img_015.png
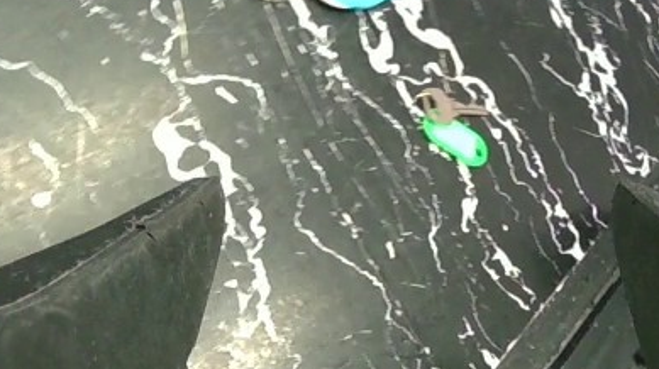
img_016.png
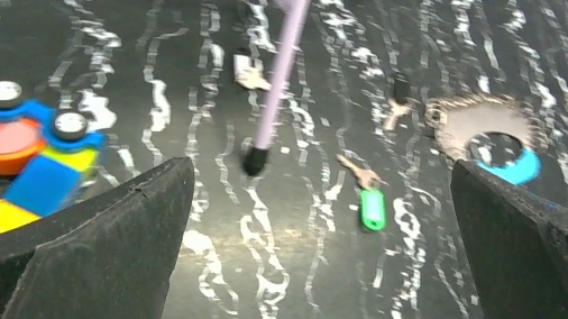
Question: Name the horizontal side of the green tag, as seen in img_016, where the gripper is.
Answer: left

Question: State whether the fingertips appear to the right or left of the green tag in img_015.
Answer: left

